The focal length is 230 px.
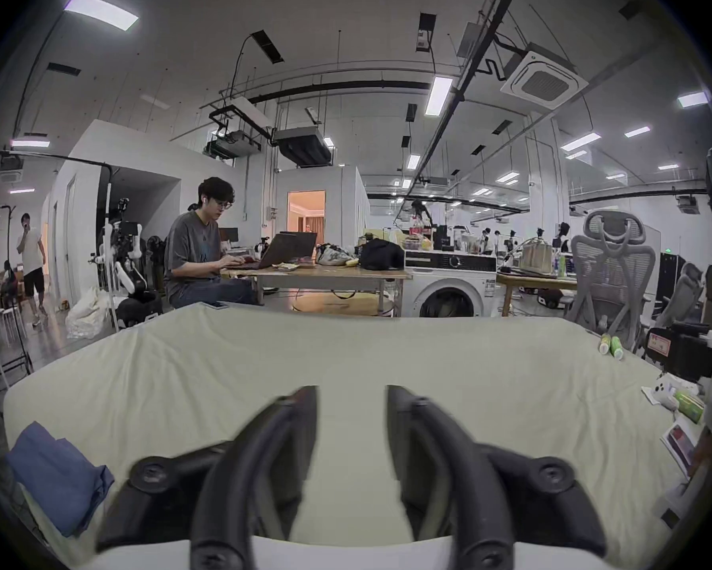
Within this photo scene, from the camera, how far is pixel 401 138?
647.2cm

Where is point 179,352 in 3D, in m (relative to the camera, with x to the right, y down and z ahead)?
(-0.484, 0.186, 0.478)

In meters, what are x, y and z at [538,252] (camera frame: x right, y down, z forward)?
(1.209, -0.217, 1.175)

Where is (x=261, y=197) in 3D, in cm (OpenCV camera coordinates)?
(-249.3, -232.7, 536.5)

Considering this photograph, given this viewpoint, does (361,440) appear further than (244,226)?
No

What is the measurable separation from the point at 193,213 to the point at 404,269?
53.49 inches

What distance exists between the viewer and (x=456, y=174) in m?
7.453

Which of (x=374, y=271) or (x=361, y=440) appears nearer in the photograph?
(x=361, y=440)

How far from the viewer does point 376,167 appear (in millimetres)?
7237

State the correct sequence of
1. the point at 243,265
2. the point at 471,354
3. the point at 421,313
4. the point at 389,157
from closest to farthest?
the point at 471,354, the point at 243,265, the point at 421,313, the point at 389,157

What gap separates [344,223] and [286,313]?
5437mm

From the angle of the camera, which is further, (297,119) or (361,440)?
(297,119)

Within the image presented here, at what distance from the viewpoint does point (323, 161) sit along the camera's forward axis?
18.315 feet

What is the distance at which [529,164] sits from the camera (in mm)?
4762

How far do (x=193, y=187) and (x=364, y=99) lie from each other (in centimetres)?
495.9

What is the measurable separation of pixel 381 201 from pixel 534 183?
5.151 metres

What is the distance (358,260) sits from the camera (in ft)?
4.353

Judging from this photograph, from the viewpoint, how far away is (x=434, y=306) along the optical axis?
131.6cm

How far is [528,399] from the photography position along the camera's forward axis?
354mm

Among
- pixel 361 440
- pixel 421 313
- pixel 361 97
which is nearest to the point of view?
pixel 361 440

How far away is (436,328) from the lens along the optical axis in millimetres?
819

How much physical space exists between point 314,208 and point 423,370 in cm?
629.0

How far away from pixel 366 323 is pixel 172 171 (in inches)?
196.53
